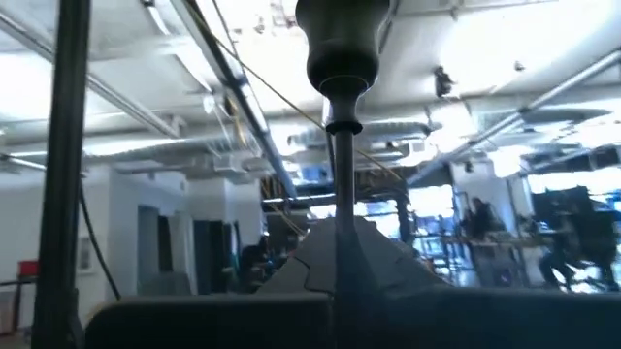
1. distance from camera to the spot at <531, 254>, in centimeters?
408.2 cm
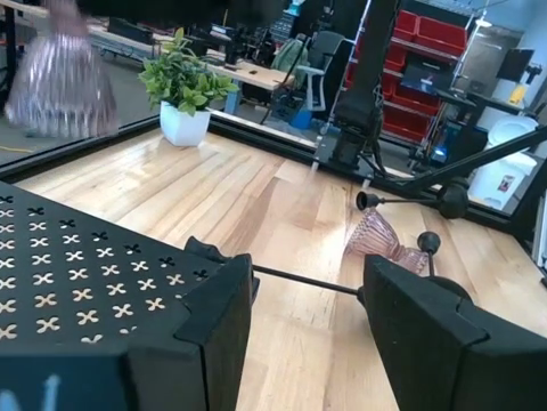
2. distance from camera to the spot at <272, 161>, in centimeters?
72.1 cm
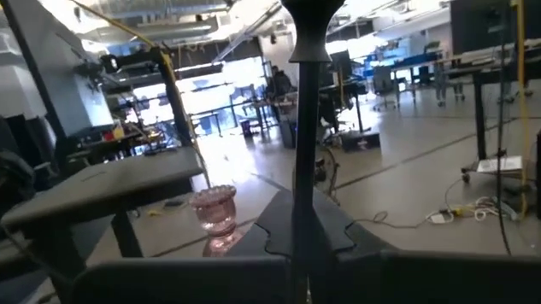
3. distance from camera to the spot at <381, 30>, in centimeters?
533.2 cm
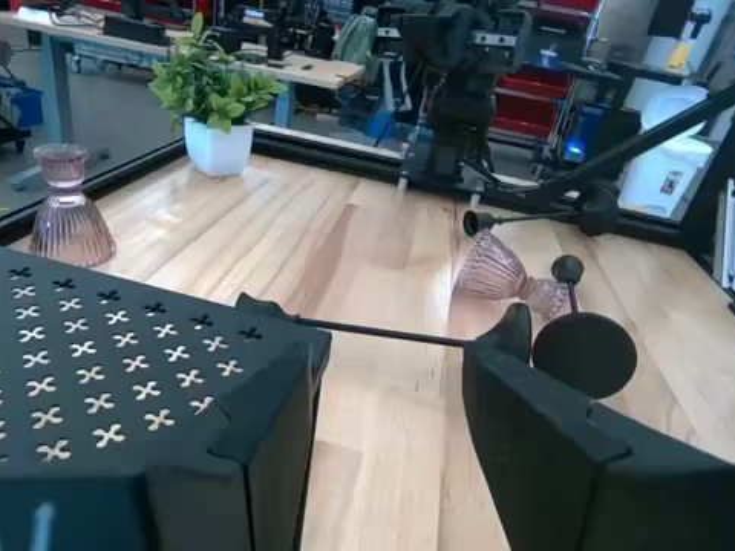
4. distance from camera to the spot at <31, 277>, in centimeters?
15.8 cm
